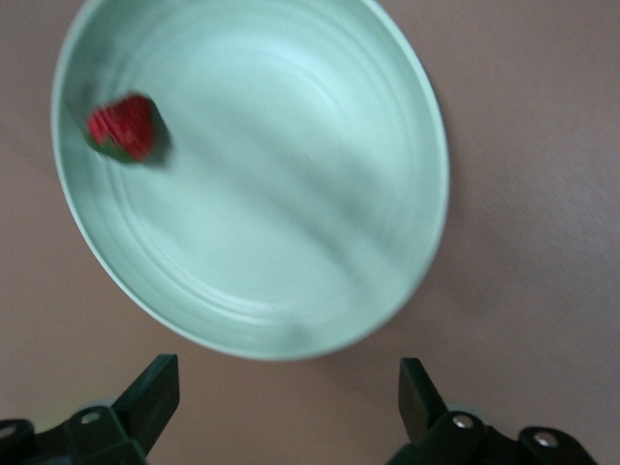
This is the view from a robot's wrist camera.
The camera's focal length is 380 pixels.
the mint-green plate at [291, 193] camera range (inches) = 7.7
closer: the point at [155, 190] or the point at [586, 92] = point at [586, 92]
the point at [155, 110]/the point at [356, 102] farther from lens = point at [155, 110]
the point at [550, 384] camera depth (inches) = 8.2
